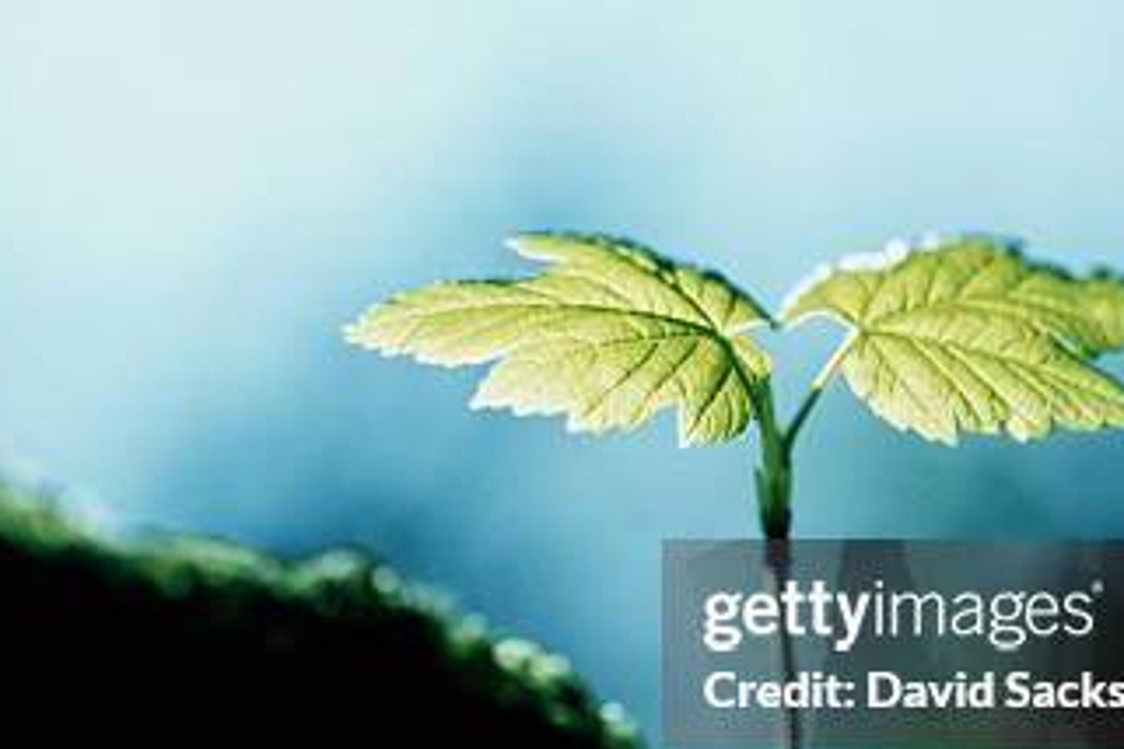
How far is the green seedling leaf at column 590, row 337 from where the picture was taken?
10.6 in.
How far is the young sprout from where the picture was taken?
10.5 in.
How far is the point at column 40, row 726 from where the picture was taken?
7.7 in.
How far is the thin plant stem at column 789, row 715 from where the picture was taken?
9.9 in.
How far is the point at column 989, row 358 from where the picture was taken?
10.5 in.
